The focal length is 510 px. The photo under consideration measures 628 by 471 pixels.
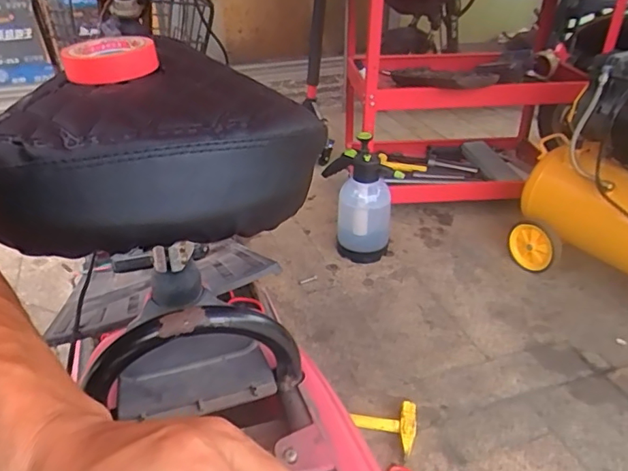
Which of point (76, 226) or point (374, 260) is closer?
point (76, 226)

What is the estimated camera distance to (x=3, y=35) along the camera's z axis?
175.4 centimetres

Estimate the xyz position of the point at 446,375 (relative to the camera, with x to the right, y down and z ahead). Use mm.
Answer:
(282, 298, 1092)

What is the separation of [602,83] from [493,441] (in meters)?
0.877

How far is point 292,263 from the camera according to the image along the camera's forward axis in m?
1.412

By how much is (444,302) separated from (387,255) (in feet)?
0.719

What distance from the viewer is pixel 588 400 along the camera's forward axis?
102.4 cm

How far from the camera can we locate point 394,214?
5.283 feet

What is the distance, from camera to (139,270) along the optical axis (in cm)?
75.7

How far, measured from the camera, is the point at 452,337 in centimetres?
117.7

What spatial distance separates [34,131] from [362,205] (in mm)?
1136

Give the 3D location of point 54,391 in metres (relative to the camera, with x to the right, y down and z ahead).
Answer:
(-0.120, 0.072, 0.237)

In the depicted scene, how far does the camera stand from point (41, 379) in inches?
9.39

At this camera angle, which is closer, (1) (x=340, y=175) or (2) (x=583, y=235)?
(2) (x=583, y=235)

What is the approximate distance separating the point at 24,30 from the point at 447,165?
150.5cm

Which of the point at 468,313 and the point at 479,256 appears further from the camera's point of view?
the point at 479,256

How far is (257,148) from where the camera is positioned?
0.901 feet

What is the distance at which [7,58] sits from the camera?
1.791 metres

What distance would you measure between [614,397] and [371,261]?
640 millimetres

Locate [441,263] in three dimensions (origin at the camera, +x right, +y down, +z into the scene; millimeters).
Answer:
(357, 77, 1434)

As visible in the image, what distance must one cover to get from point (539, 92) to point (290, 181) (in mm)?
1396

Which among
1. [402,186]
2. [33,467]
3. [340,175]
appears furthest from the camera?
[340,175]

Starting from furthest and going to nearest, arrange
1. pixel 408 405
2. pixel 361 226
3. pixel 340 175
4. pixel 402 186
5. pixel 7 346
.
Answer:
pixel 340 175, pixel 402 186, pixel 361 226, pixel 408 405, pixel 7 346
